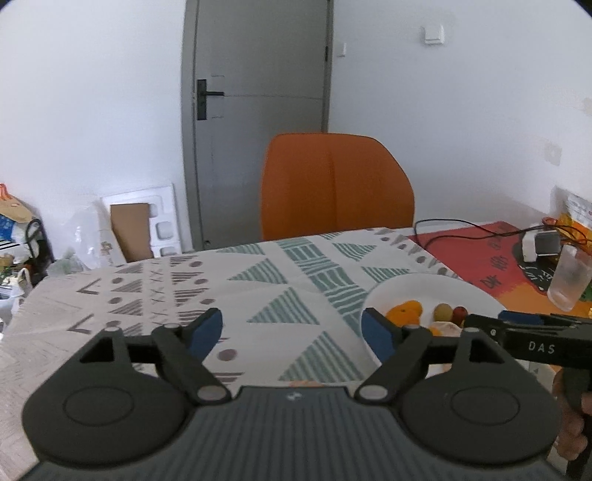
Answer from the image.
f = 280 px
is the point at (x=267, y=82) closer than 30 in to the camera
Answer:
no
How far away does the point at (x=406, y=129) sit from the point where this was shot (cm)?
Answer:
103.4 cm.
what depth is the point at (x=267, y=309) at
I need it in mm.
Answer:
316 mm from the camera.
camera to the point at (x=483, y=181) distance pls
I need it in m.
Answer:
Somewhere near 0.743 m.
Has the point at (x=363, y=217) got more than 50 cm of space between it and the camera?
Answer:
yes
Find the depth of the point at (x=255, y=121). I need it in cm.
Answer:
145.6 cm or so.
